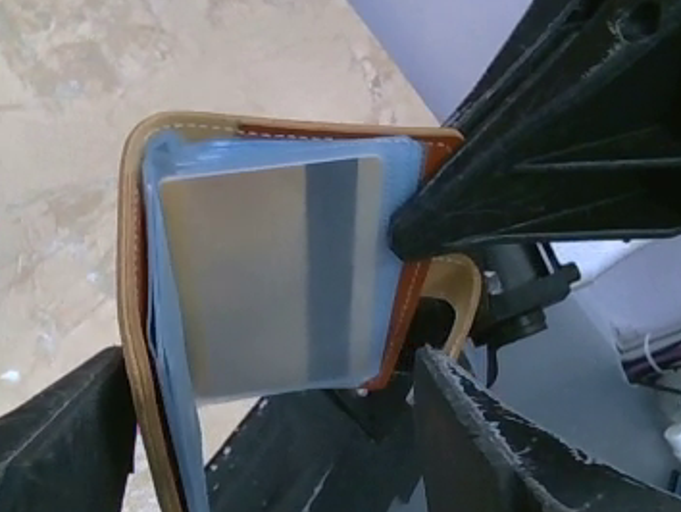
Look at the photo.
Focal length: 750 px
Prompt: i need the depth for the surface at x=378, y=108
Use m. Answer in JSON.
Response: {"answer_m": 0.706}

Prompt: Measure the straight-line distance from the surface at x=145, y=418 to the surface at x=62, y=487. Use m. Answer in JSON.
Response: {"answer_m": 0.032}

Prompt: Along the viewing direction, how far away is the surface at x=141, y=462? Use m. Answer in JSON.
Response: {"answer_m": 0.397}

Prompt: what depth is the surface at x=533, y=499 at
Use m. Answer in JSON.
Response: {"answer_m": 0.078}

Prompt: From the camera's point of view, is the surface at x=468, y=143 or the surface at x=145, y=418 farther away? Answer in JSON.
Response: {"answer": "surface at x=468, y=143"}

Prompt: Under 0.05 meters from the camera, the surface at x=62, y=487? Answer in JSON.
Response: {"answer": false}

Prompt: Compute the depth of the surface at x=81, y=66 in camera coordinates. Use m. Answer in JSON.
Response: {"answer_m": 0.481}

